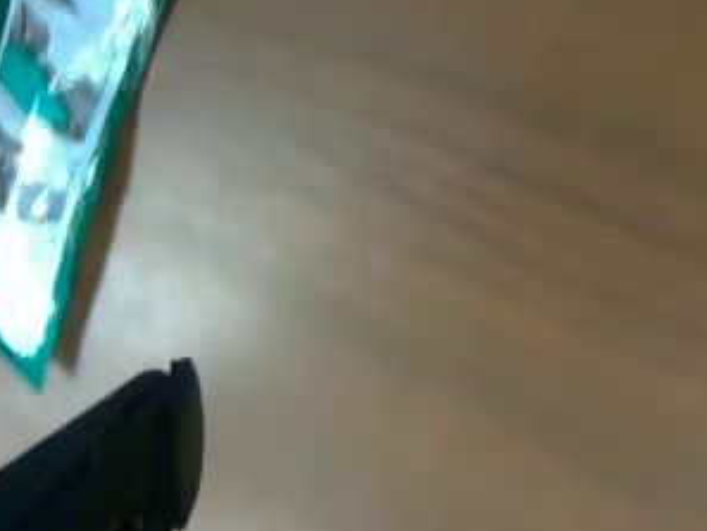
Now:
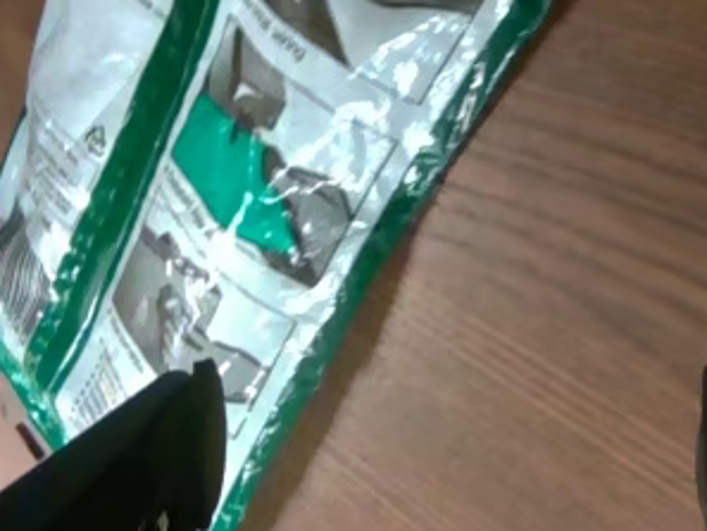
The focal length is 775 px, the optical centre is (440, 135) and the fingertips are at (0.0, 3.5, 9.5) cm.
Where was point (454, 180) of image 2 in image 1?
[152, 78]
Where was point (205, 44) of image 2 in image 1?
[8, 11]
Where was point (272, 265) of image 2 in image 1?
[58, 130]
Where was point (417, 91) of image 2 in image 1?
[117, 25]
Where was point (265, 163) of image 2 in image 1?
[46, 73]
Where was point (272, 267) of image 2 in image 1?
[58, 132]
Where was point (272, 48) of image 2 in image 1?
[41, 9]
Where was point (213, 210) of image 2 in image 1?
[21, 105]
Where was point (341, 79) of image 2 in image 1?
[77, 22]
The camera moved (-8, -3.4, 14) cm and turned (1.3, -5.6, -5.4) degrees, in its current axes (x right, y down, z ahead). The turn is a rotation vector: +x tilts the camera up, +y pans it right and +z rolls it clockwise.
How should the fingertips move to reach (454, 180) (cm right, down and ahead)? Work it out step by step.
Same point in image 1: (152, 78)
Lens distortion: small
Corrected for the turn = (152, 78) rotated by (-1.3, 5.6, 5.4) degrees = (241, 75)
Parallax in x = 241 − 454 = -213 px
Pixels from centre = 241 − 440 = -199 px
Depth = (focal length × move right − pixels from centre × move ahead) ÷ parallax = (775 × (-8) − (-199) × 14) ÷ (-213) = (-6200 − (-2786)) ÷ (-213) = -3414 ÷ (-213) = 16.0 cm
Right of the camera = (x − centre x) × depth ÷ focal length = (454 − 440) × 16.0 ÷ 775 = 0.3 cm
Down from the camera = (y − centre y) × depth ÷ focal length = (180 − 135) × 16.0 ÷ 775 = 0.9 cm
Offset = (right, down, depth) − fingertips = (0.3, 0.9, 16.0) − (0.0, 3.5, 9.5) = (0.3, -2.6, 6.5) cm
Between the fingers? no
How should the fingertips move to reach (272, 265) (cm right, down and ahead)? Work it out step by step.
Same point in image 1: (58, 130)
Lens distortion: small
Corrected for the turn = (58, 130) rotated by (-1.3, 5.6, 5.4) degrees = (149, 116)
Parallax in y = 116 − 265 = -149 px
Pixels from centre = 116 − 135 = -19 px
Depth = (focal length × move down − pixels from centre × move ahead) ÷ parallax = (775 × (-3.4) − (-19) × 14) ÷ (-149) = (-2635 − (-266)) ÷ (-149) = -2369 ÷ (-149) = 15.9 cm
Right of the camera = (x − centre x) × depth ÷ focal length = (272 − 440) × 15.9 ÷ 775 = -3.4 cm
Down from the camera = (y − centre y) × depth ÷ focal length = (265 − 135) × 15.9 ÷ 775 = 2.7 cm
Offset = (right, down, depth) − fingertips = (-3.4, 2.7, 15.9) − (0.0, 3.5, 9.5) = (-3.4, -0.8, 6.4) cm
Between the fingers? no
